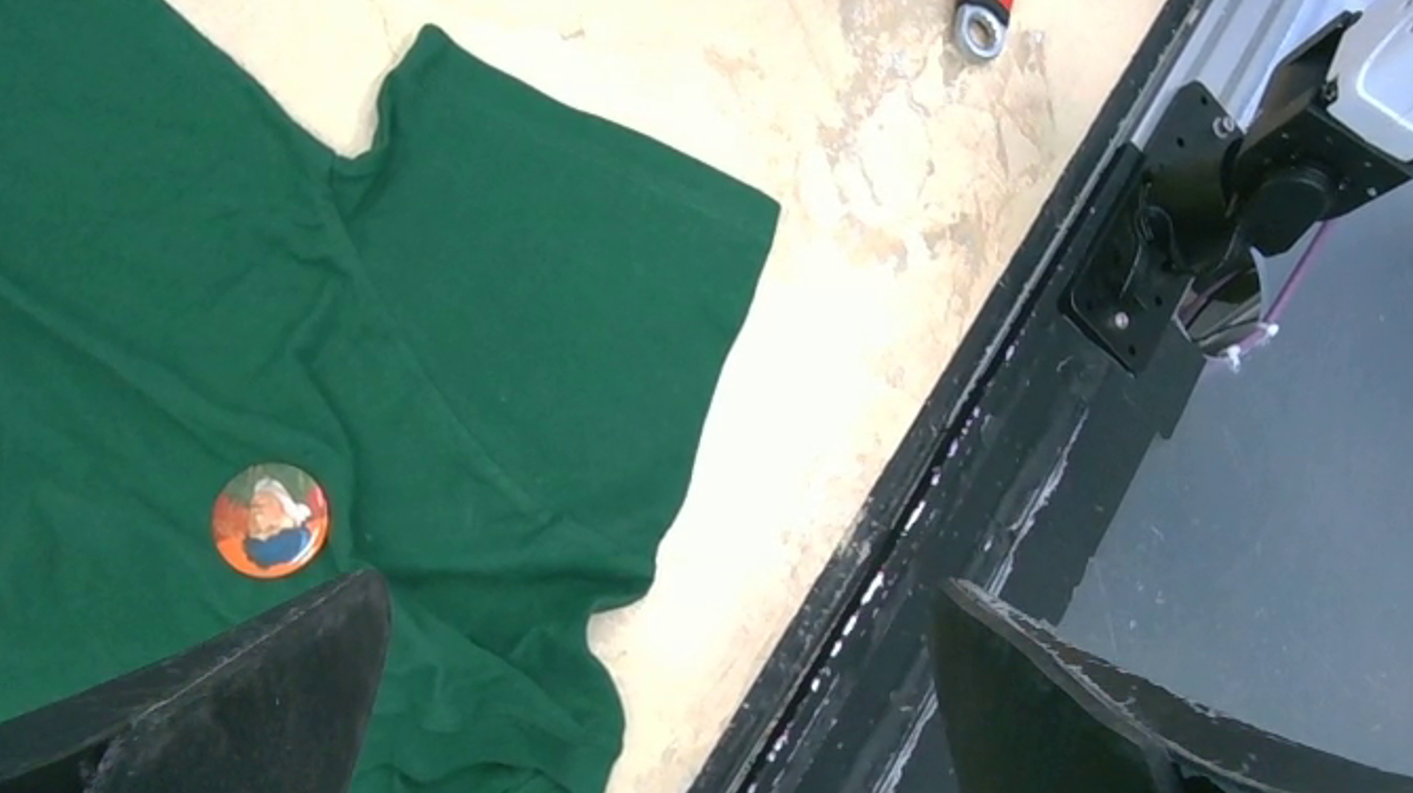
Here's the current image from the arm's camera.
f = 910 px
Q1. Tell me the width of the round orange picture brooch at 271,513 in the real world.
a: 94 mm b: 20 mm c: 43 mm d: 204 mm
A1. c

